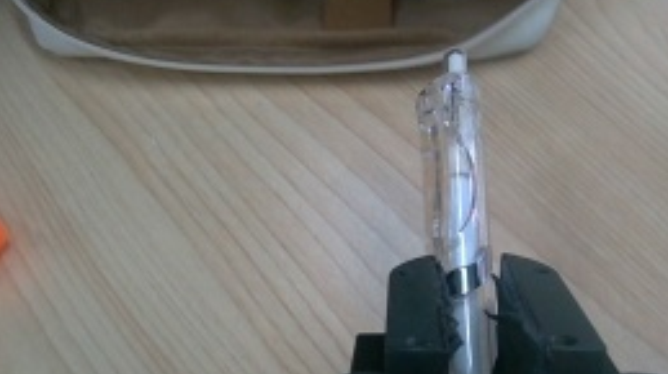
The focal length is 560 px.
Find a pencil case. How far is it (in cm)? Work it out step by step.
Position in the image: (300, 29)
Endpoints: (27, 18), (553, 18)
Span in the image = 553 - 27 = 526 px
True span ≈ 19.6 cm
Depth = focal length × true span / span in the image = 560 × 19.6 / 526 = 20.9 cm
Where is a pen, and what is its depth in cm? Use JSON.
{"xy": [460, 179], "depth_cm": 9.9}
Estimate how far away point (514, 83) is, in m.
0.20
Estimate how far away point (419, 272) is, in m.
0.09
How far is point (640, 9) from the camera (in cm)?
21.1
